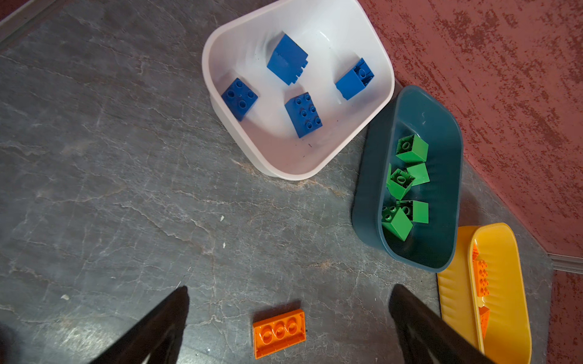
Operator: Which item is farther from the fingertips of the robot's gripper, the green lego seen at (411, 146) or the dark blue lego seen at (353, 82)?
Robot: The green lego.
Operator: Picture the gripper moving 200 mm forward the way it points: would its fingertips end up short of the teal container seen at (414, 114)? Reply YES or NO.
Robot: YES.
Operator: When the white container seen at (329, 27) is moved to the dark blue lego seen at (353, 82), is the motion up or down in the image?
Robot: Down.
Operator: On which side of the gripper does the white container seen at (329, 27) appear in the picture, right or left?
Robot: Right.
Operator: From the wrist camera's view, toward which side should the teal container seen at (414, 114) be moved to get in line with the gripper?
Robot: Left.
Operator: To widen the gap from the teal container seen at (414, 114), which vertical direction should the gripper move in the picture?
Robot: Down.
